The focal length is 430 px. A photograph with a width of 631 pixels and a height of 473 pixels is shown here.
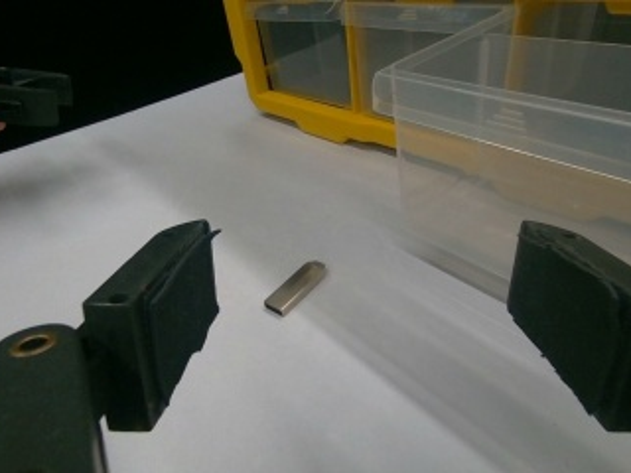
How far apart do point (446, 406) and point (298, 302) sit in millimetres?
85

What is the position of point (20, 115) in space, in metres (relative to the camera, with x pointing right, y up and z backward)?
(-0.191, 0.079, -0.282)

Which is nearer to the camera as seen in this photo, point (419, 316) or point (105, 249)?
point (419, 316)

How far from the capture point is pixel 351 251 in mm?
240

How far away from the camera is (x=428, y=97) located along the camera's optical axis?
0.486 feet

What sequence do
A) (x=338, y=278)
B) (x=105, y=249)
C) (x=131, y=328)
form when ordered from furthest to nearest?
(x=105, y=249)
(x=338, y=278)
(x=131, y=328)

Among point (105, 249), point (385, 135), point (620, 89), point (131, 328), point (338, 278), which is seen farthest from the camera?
point (385, 135)

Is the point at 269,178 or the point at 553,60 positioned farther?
the point at 269,178

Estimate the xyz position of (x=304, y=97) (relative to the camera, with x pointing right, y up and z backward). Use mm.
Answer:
(-9, 122, -378)

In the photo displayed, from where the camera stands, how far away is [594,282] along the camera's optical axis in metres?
0.074

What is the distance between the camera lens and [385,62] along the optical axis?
28.9cm

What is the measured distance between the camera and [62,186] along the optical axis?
0.355 metres

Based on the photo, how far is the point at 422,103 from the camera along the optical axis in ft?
0.494

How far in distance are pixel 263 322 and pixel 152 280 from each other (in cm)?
13.6

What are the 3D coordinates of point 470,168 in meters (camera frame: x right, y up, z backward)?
(0.059, 0.026, -0.161)

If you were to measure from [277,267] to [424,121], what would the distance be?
12.0cm

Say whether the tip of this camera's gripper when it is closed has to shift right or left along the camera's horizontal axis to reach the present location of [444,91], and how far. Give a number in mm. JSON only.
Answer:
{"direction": "right", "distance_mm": 31}

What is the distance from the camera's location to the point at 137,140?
416mm

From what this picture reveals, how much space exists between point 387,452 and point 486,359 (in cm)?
5.7

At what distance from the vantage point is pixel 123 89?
70.6cm

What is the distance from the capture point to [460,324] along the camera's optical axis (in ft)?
0.622

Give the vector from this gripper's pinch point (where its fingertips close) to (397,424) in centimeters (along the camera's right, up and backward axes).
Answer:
(1.8, -6.3, -4.4)

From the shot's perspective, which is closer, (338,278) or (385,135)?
(338,278)

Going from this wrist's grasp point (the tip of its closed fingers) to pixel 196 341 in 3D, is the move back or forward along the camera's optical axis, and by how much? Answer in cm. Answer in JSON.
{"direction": "back", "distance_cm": 2.3}

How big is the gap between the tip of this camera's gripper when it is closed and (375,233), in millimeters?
141

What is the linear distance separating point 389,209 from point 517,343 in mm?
118
